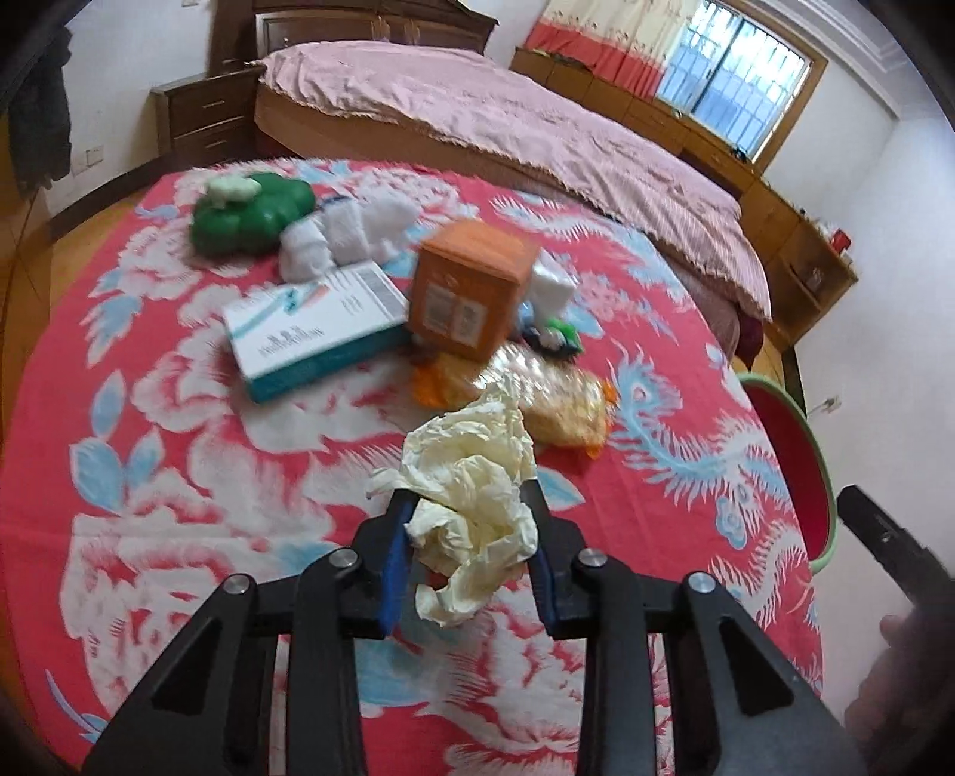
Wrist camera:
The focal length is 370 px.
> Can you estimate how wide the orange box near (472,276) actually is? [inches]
roughly 1.7 inches
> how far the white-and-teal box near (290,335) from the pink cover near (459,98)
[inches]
roughly 43.0 inches
